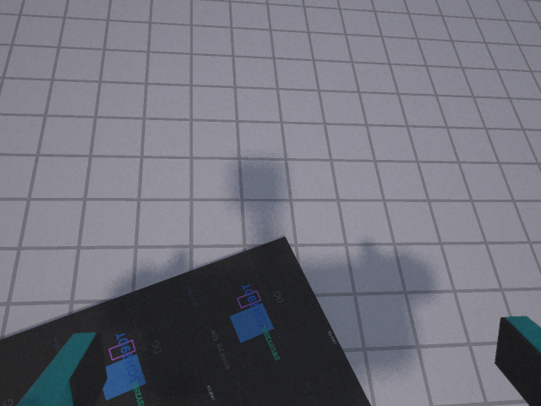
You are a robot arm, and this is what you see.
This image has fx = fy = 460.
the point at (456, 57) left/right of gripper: Right
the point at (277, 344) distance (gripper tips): 15cm
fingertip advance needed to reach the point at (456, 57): 33cm
